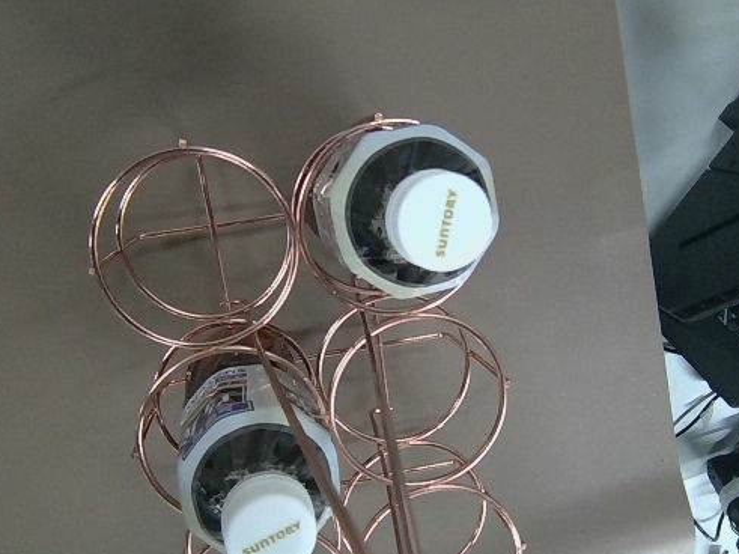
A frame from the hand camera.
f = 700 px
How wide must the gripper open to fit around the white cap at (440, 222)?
Probably around 3.8 centimetres.
